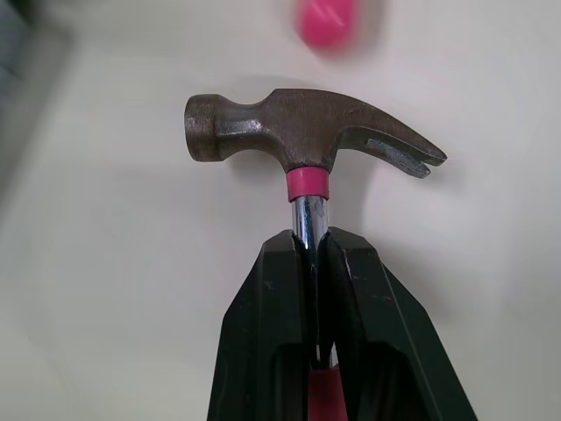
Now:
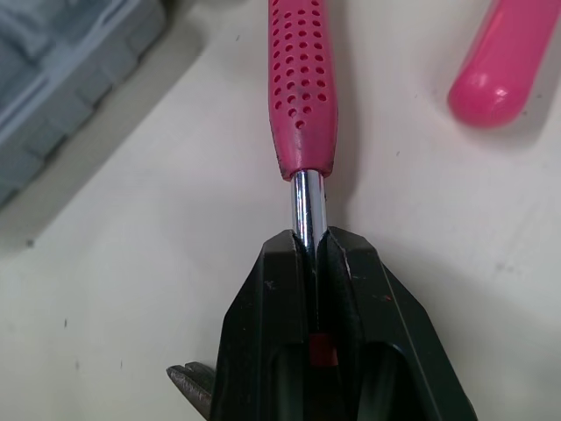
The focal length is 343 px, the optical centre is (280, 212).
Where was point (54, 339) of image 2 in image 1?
[36, 354]
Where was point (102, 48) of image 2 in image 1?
out of view
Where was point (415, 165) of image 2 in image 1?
hidden
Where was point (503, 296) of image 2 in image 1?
[398, 185]
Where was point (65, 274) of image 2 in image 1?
[25, 295]
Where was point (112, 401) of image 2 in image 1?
[110, 382]
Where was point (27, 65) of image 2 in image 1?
out of view
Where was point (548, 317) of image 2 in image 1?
[433, 190]
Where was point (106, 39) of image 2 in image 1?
out of view
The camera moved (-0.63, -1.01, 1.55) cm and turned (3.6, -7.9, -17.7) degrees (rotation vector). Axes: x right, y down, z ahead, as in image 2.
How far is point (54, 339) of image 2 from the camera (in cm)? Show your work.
Same point in image 1: (36, 354)
Lens distortion: small
With the camera's turn undone = (36, 354) rotated by (-3.6, 7.9, 17.7) degrees = (65, 296)
Disparity in y = 296 − 339 = -43 px
Pixels from centre = 296 − 212 = 84 px
Depth = (focal length × move down − pixels from centre × move ahead) / disparity = (343 × (-1.01) − 84 × 1.55) / (-43) = (-346.43 − 130.2) / (-43) = -476.63 / (-43) = 11.1 cm
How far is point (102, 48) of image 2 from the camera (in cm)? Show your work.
Same point in image 1: out of view, so can't triangulate
Estimated depth ≈ 11.5 cm
